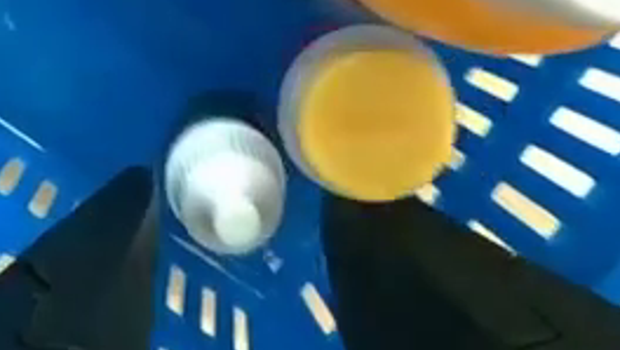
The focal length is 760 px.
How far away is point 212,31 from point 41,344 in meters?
0.089

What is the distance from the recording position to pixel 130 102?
0.140m

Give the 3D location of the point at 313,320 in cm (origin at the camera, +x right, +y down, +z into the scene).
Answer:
(0.0, 2.7, 15.0)

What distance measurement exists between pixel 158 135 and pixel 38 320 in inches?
3.24

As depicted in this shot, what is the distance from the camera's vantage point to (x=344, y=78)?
8.1 cm

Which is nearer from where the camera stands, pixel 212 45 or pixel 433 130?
pixel 433 130

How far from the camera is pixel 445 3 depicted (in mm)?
62

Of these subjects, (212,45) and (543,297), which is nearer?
(543,297)

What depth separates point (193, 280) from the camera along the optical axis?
0.457 ft

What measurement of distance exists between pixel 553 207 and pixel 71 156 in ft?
0.271

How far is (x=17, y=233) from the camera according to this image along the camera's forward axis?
0.113 meters

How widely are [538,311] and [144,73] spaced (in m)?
0.089

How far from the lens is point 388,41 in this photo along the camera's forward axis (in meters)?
0.082

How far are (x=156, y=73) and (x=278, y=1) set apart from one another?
26 millimetres

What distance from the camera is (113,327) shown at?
7.1 centimetres

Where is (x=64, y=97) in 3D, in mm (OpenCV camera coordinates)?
(-46, -14, 138)

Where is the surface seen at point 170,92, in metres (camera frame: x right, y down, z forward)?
(-0.026, -0.015, 0.141)

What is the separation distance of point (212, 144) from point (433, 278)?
0.039 meters

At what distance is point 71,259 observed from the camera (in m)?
0.075

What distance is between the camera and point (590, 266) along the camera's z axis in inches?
4.11
